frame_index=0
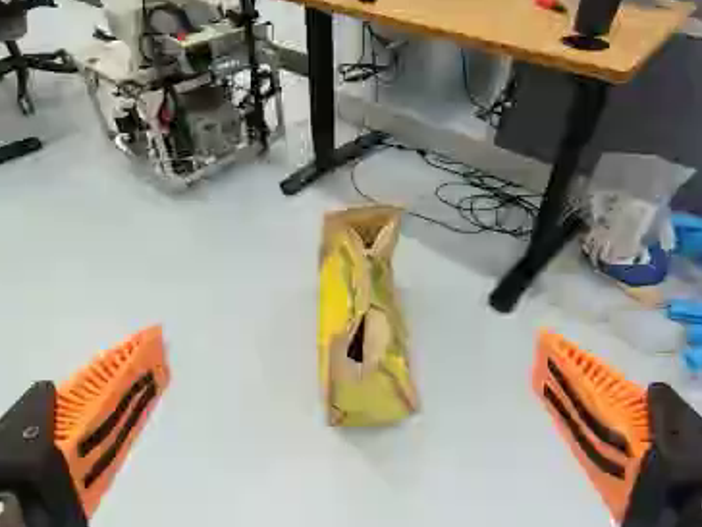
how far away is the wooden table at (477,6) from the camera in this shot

107.5cm.

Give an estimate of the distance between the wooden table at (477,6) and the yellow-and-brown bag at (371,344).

The distance is about 83.2cm.

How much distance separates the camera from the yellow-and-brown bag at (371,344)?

90.8cm.

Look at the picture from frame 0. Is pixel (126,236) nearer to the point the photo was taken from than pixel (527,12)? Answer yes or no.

No

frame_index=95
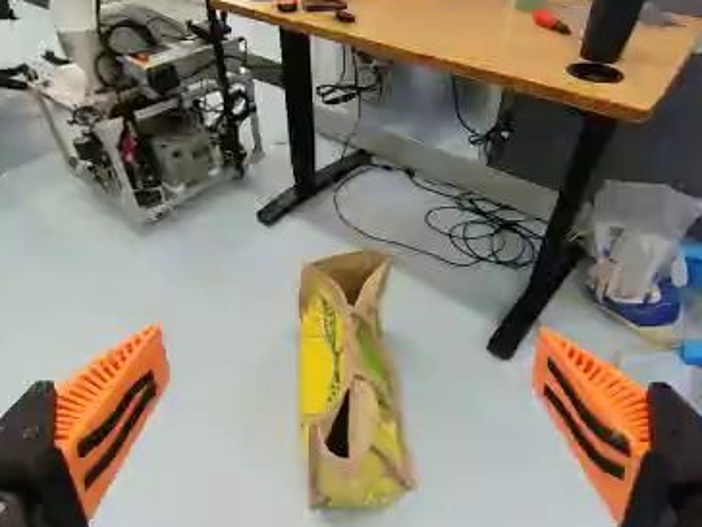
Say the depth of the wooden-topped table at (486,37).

I'd estimate 91.6cm.

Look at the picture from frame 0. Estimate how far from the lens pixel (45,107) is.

225.1cm from the camera.

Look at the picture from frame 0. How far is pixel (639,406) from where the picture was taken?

Roughly 13.5cm from the viewpoint.

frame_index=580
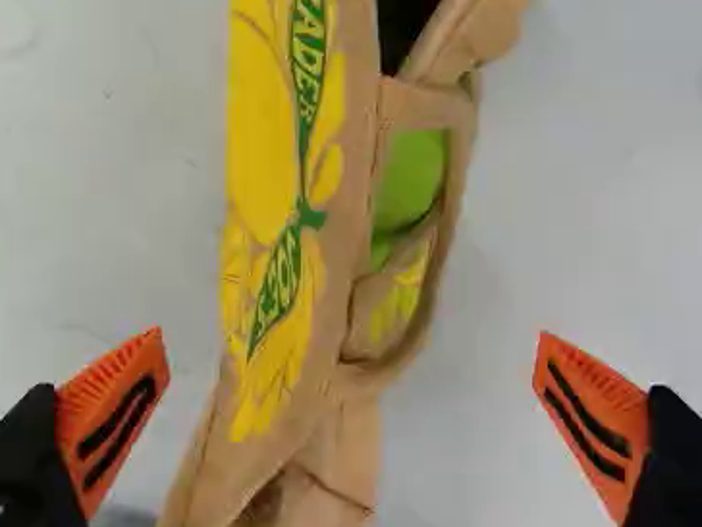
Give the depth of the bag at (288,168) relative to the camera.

28.5cm.

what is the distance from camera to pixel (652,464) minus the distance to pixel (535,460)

Estimated -48.6cm.

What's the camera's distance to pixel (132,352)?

Estimated at 15.9cm.

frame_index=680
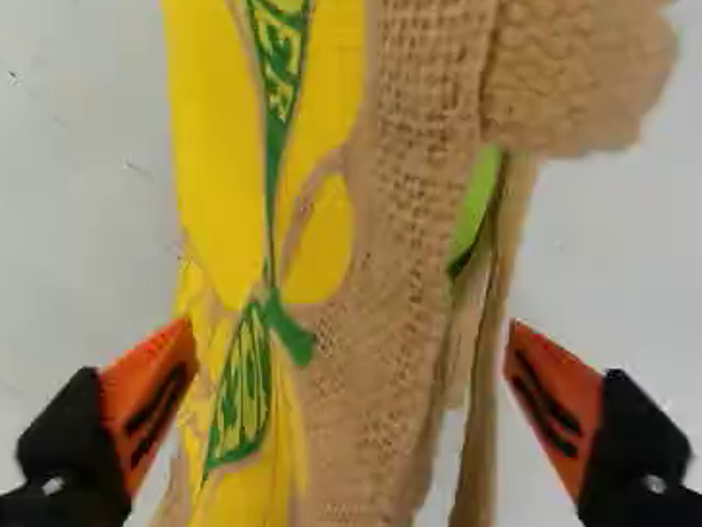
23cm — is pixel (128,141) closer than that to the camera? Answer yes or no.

No

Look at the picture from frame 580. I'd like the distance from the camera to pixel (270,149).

It's roughly 31.2cm from the lens.

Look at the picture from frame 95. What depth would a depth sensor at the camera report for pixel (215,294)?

Pixel (215,294) sits about 135.4cm away.

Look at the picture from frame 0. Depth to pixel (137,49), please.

About 141.5cm from the camera.

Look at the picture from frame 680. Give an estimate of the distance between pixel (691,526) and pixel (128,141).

I'd say 36.2cm.

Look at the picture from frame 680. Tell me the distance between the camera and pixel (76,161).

Pixel (76,161) sits about 33.6cm away.

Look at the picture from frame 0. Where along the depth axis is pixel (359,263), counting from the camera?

Roughly 104.2cm from the viewpoint.

